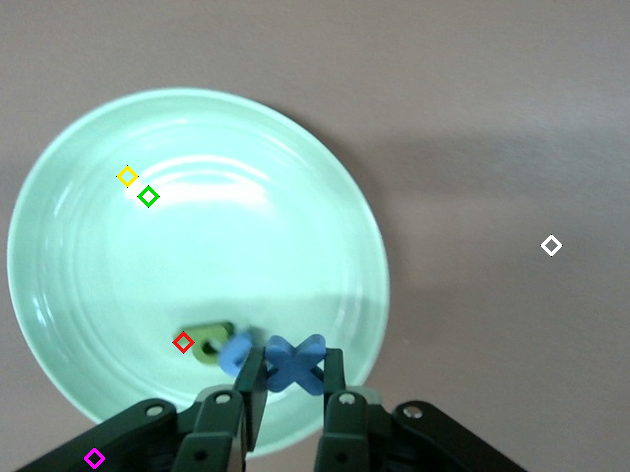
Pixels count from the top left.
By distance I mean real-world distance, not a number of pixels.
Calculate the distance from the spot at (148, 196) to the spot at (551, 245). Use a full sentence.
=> The real-world distance between the spot at (148, 196) and the spot at (551, 245) is approximately 8.8 in.
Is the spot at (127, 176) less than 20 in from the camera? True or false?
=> true
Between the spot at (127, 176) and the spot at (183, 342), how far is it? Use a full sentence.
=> The spot at (183, 342) and the spot at (127, 176) are 3.9 in apart.
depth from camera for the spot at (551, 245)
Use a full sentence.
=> The photo places the spot at (551, 245) at a depth of 8.2 in.
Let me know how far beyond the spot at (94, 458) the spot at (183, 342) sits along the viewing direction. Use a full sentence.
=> How much farther the spot at (183, 342) is than the spot at (94, 458) from the camera: 5.0 in.
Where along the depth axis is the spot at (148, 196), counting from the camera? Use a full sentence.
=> The scene depth at the spot at (148, 196) is 8.3 in.
